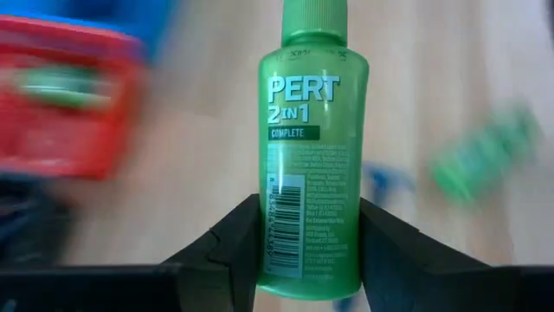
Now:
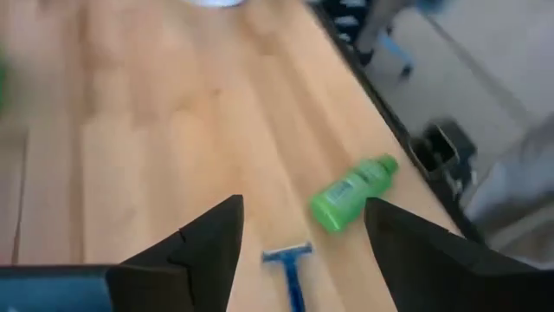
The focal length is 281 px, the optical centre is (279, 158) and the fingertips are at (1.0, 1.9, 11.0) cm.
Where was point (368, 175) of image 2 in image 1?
[507, 138]
